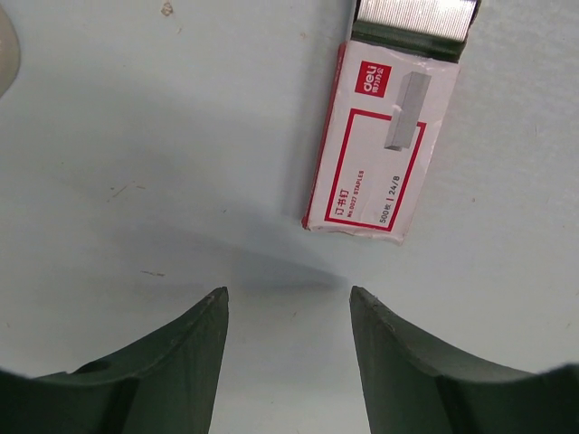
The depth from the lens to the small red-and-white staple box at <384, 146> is 0.121 meters.
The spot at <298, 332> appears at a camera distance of 0.168 meters.
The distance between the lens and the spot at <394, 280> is 0.156 meters.
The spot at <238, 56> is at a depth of 0.120 meters.
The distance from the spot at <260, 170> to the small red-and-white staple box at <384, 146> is 0.047 meters.
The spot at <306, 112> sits 0.127 meters from the camera.
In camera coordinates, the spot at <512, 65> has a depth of 0.120 meters.
